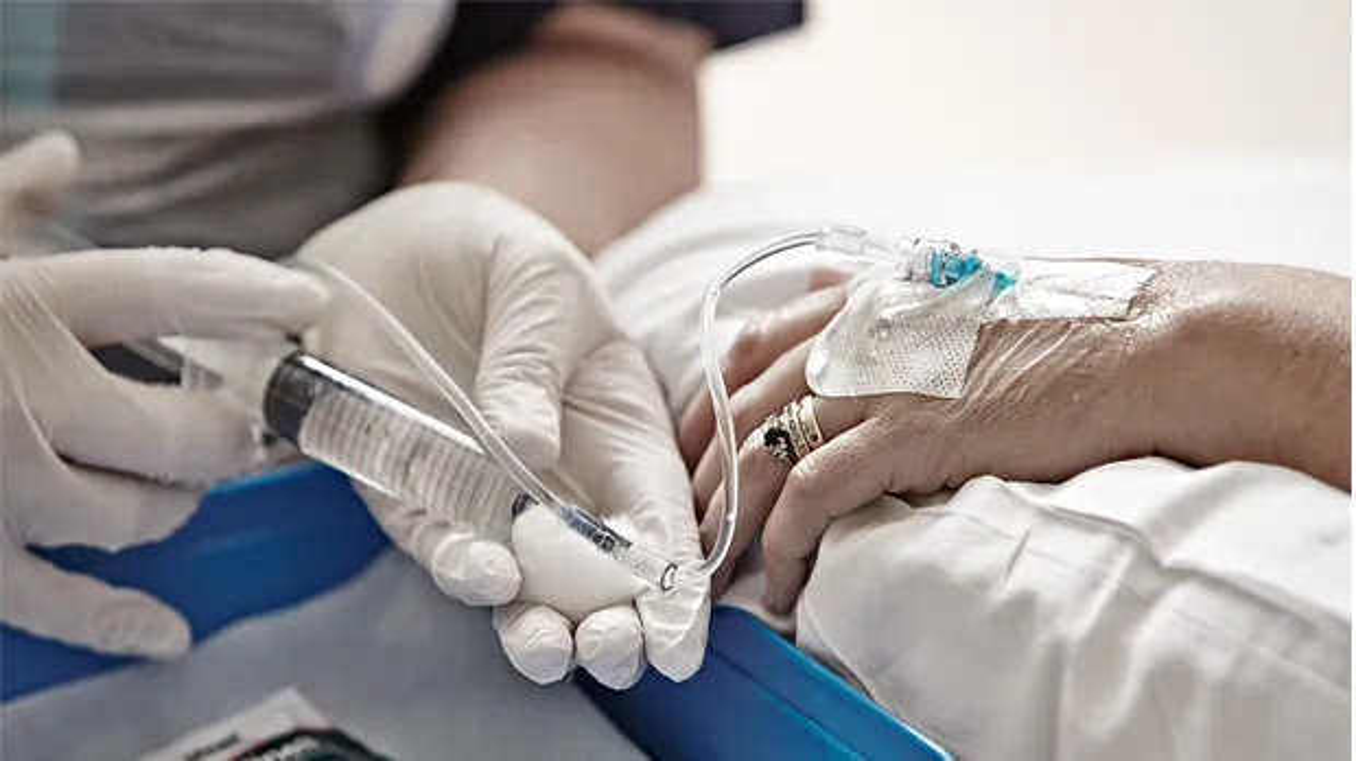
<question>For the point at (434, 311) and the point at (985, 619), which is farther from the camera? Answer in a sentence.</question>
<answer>The more distant is the point at (434, 311).</answer>
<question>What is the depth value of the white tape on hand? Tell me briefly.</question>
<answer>50.5 centimetres from the camera.</answer>
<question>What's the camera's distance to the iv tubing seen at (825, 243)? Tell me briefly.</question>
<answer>About 55.2 centimetres from the camera.</answer>
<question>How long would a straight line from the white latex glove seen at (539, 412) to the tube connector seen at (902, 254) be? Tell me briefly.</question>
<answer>Roughly 10.3 centimetres in a straight line.</answer>
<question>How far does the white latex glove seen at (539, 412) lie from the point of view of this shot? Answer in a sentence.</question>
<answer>The depth is 52.9 centimetres.</answer>
